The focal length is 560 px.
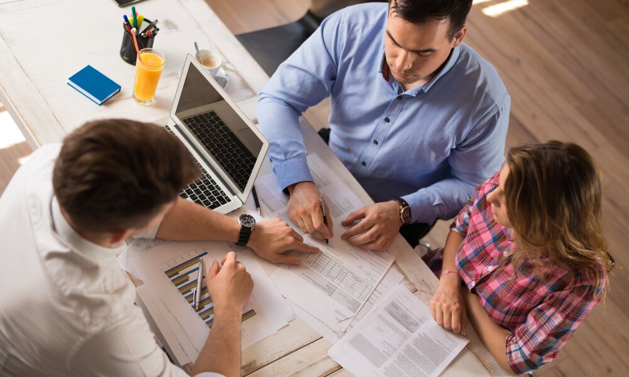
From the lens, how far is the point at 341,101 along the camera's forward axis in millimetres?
1762

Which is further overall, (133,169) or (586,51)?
(586,51)

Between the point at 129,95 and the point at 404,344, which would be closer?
the point at 404,344

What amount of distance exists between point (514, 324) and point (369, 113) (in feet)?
2.40

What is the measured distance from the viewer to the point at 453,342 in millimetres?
1370

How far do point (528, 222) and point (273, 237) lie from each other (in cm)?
60

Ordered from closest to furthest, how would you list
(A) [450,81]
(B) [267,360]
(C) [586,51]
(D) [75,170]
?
1. (D) [75,170]
2. (B) [267,360]
3. (A) [450,81]
4. (C) [586,51]

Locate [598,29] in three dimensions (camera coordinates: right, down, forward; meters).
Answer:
(1.88, -1.06, 3.69)

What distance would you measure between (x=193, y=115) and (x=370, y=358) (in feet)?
2.56

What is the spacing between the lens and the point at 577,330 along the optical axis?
240 centimetres

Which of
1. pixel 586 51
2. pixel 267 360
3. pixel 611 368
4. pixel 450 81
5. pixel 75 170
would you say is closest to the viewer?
pixel 75 170

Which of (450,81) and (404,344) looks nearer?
(404,344)

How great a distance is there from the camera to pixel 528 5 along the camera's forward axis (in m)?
3.74

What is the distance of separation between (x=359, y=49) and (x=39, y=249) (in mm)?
1050

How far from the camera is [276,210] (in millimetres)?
1516

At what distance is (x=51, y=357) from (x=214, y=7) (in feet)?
8.32

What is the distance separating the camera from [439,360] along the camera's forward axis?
1.33m

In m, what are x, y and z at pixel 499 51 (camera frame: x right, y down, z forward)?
(1.13, -0.84, 3.41)

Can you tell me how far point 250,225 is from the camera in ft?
4.55

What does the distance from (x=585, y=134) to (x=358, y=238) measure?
2.18 m

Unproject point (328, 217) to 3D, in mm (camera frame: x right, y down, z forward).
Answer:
(38, 76, 1490)

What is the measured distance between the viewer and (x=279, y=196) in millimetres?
1553

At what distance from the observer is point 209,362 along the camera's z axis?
1.14m
